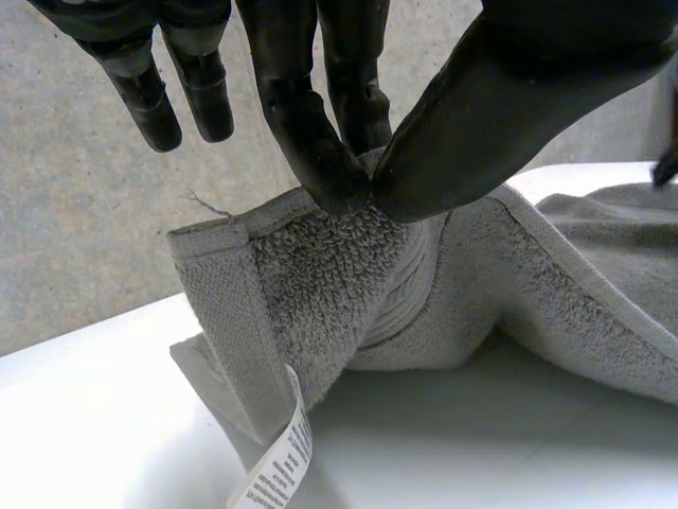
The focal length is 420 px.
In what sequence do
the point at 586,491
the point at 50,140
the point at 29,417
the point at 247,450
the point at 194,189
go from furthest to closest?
1. the point at 194,189
2. the point at 50,140
3. the point at 29,417
4. the point at 247,450
5. the point at 586,491

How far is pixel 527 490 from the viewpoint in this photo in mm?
216

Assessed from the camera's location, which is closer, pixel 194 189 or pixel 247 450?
pixel 247 450

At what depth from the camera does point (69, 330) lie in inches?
22.93

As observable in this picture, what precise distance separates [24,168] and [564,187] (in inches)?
34.03

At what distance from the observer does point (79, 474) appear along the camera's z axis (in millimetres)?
306

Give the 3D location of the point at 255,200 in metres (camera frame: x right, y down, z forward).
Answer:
(-0.137, -0.093, 0.679)

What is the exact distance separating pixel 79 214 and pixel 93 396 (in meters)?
0.28

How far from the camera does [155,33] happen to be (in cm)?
57.2

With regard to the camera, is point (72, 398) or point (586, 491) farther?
point (72, 398)

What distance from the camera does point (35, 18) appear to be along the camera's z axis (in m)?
0.51

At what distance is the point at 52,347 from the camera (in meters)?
0.55

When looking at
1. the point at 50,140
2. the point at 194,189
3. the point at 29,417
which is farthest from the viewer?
the point at 194,189

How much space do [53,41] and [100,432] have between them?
0.48 meters

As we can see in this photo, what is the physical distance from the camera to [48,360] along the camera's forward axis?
0.51m

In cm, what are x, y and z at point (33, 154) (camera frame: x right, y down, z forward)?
(-39.5, -13.4, 53.1)

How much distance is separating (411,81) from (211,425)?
688 millimetres

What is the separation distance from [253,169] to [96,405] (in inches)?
16.00

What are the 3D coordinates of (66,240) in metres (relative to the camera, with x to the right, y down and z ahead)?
(-0.375, -0.024, 0.564)

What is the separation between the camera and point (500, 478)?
225 millimetres

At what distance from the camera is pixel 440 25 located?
786mm

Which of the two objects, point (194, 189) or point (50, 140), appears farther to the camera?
point (194, 189)

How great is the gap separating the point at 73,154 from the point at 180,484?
0.47m
